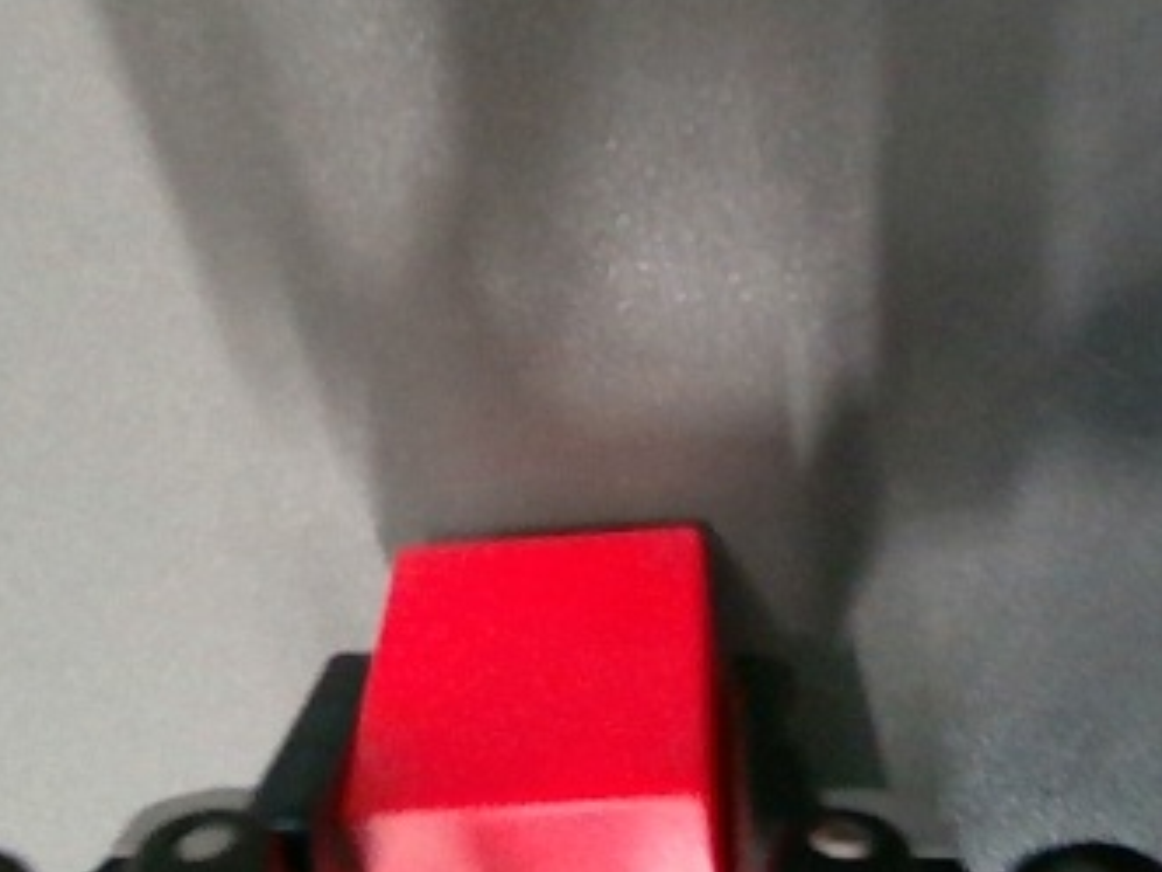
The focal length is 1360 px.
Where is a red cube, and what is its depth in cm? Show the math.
Pixel: (540, 814)
Endpoints: (349, 782), (722, 755)
Apparent size = √((722 − 349)² + (782 − 755)²) = 374 px
Real size ≈ 3.6 cm
Depth = focal length × real size ÷ apparent size = 1360 × 3.6 ÷ 374 = 13.1 cm
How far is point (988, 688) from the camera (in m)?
0.159
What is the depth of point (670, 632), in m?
0.140
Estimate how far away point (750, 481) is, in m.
0.146
